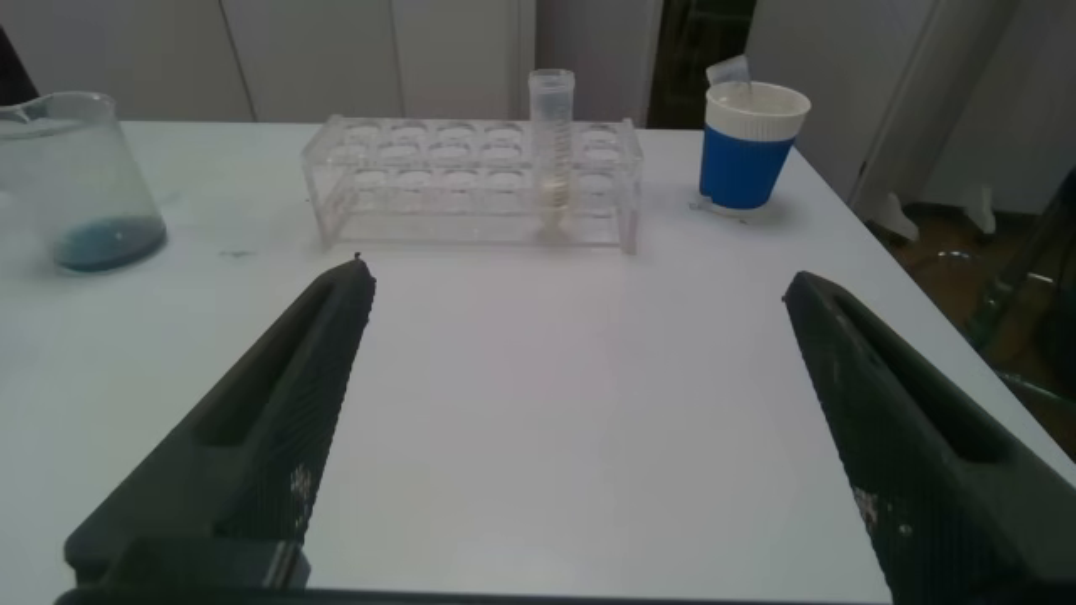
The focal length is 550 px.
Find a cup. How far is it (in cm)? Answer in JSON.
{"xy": [757, 110], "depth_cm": 43.4}
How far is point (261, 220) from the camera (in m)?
0.446
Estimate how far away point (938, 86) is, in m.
1.476
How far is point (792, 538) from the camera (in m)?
0.243
